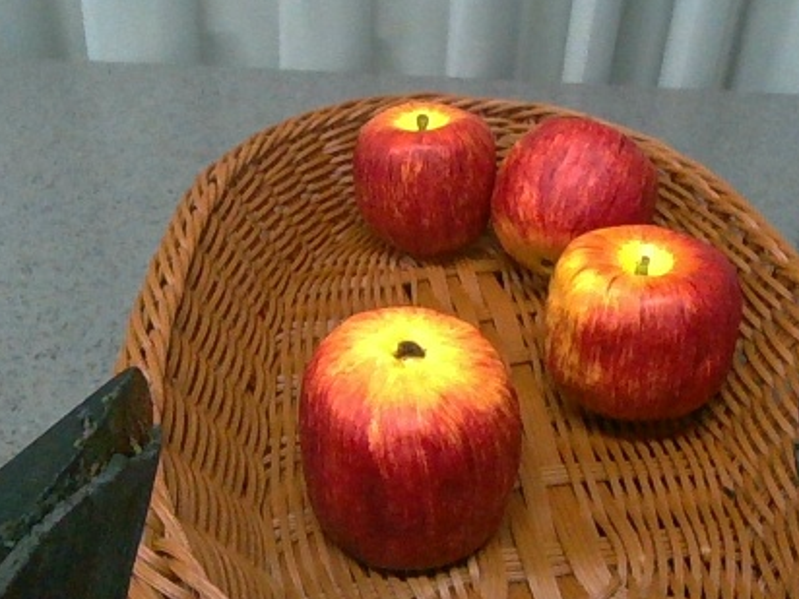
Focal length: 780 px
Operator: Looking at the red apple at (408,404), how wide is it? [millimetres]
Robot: That'd be about 63 millimetres.
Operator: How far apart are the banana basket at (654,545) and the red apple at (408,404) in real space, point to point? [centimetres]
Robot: I get 10.0 centimetres.
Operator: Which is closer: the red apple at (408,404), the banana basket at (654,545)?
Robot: The red apple, it seems.
